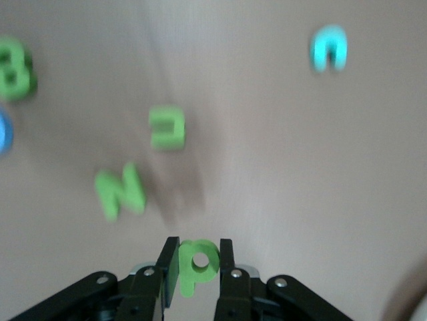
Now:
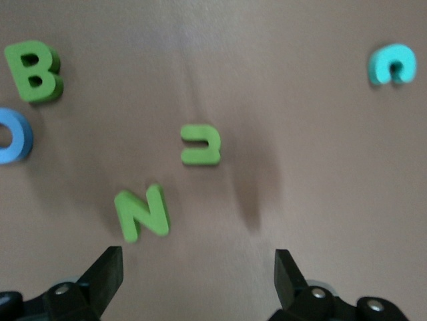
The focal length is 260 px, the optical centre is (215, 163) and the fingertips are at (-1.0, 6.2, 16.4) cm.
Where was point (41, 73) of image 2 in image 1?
[16, 71]
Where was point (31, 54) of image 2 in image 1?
[5, 55]
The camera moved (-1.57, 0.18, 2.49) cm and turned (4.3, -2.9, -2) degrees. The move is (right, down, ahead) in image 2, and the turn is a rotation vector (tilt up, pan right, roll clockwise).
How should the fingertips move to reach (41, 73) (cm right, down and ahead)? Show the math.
Same point in image 1: (16, 71)
Lens distortion: small
Without the rotation = (16, 71) rotated by (-4.3, 2.9, 2) degrees = (43, 89)
Shift in y = 89 − 73 = 16 px
Pixels from centre = 89 − 163 = -74 px
Depth = (focal length × move down − pixels from centre × move ahead) ÷ shift = (260 × 0.18 − (-74) × 2.49) ÷ 16 = (46.8 − (-184.26)) ÷ 16 = 231.06 ÷ 16 = 14.4 cm
Right of the camera ≈ -9.8 cm
Down from the camera ≈ -5.1 cm
Offset = (right, down, depth) − fingertips = (-9.8, -5.1, 14.4) − (-1.0, 6.2, 16.4) = (-8.8, -11.3, -2.0) cm
Would the fingertips close on that exact spot? no
